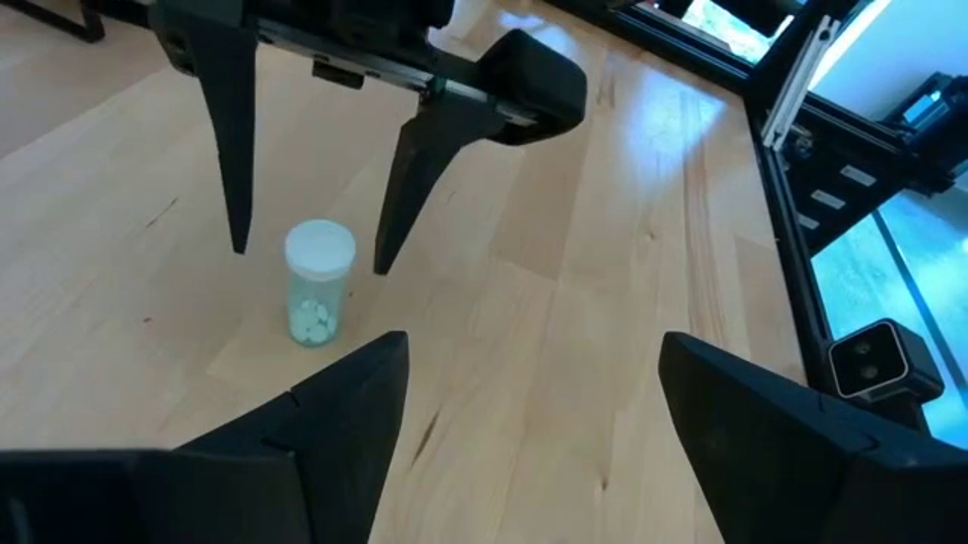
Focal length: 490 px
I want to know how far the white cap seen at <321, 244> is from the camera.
189 mm.
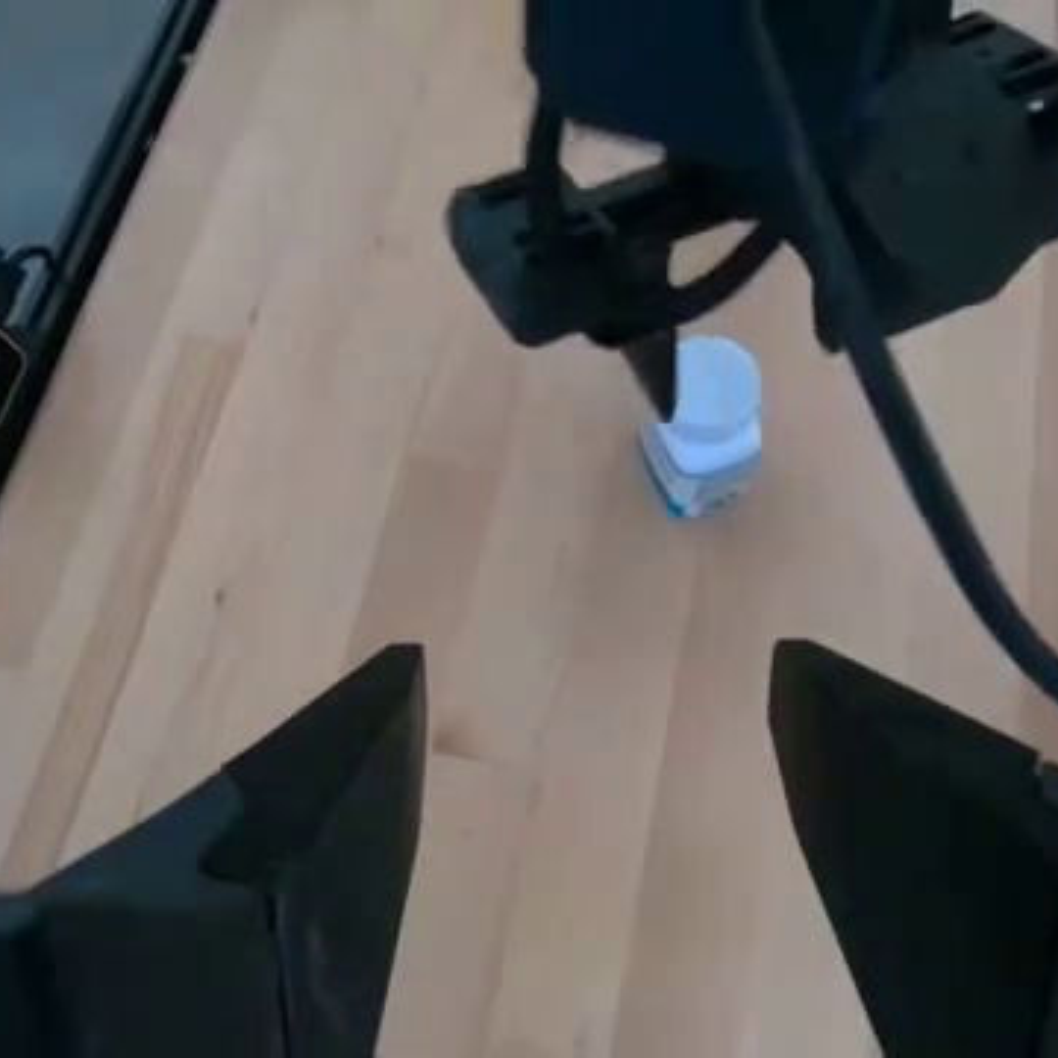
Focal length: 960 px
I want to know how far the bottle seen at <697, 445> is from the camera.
375 mm.
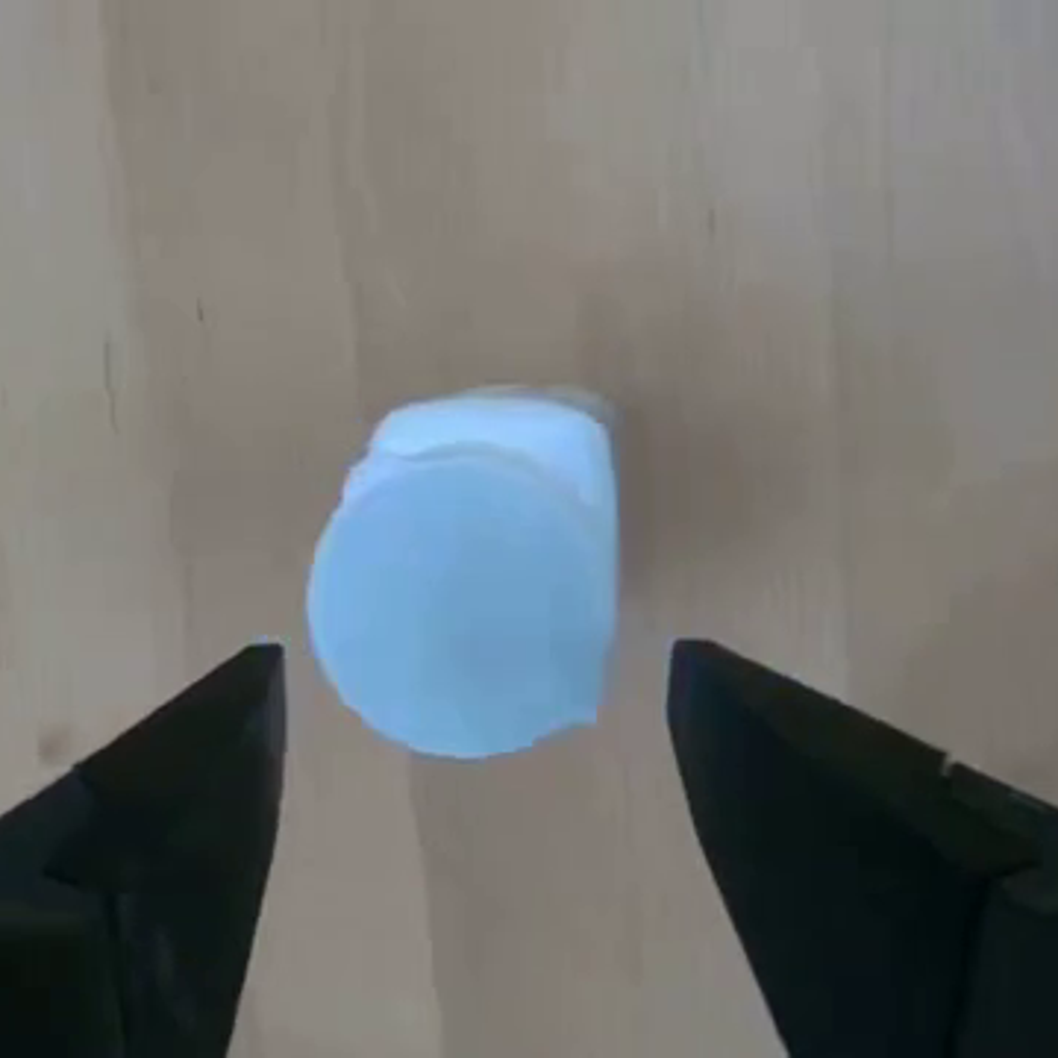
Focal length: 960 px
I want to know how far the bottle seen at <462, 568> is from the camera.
116 mm.
